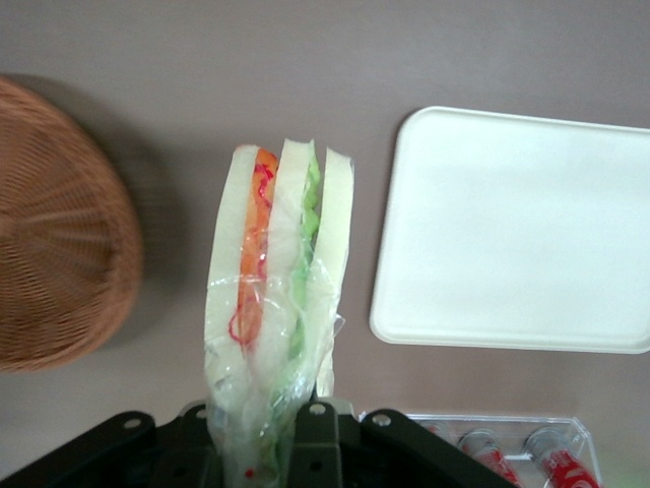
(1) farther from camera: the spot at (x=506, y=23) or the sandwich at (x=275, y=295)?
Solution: The spot at (x=506, y=23) is further.
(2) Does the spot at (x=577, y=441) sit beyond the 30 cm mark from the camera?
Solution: Yes
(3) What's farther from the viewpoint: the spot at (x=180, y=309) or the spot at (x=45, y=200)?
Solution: The more distant is the spot at (x=180, y=309).
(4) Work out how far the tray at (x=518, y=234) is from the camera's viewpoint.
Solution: Somewhere near 43.8 cm.
